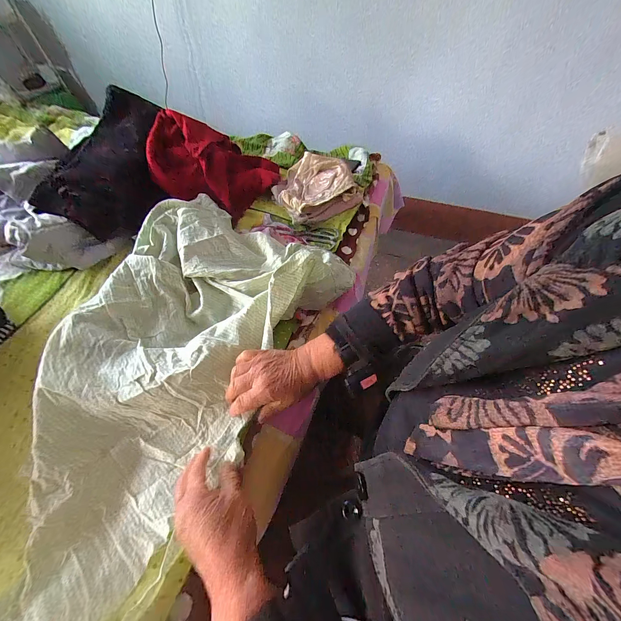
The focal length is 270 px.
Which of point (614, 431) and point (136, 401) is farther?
point (136, 401)

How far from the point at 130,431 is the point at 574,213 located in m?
0.552

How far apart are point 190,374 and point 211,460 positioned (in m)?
0.122

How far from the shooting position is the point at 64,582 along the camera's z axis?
300 mm

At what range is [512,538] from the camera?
128mm

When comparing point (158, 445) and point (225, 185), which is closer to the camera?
point (158, 445)

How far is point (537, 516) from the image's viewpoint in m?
0.131

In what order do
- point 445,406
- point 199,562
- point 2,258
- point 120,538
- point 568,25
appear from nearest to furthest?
point 445,406 < point 199,562 < point 120,538 < point 2,258 < point 568,25

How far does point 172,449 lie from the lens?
38.4cm

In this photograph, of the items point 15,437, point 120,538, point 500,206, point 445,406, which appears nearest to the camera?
point 445,406

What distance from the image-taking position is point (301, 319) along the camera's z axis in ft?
1.684

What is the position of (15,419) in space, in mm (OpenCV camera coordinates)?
(-472, 173, 428)

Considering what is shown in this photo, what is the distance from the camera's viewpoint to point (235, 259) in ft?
1.745

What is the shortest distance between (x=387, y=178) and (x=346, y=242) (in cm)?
33.4

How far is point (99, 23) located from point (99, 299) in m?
1.878

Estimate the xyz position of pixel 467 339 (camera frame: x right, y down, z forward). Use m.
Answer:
(0.119, 0.022, 0.204)

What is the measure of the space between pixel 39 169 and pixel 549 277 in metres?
0.987

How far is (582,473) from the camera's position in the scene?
136mm

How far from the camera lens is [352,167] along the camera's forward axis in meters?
0.763

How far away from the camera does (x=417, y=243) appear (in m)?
1.368

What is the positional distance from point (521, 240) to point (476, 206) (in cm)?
126.8

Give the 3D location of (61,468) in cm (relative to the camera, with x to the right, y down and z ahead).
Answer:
(-32.2, 20.4, 34.6)
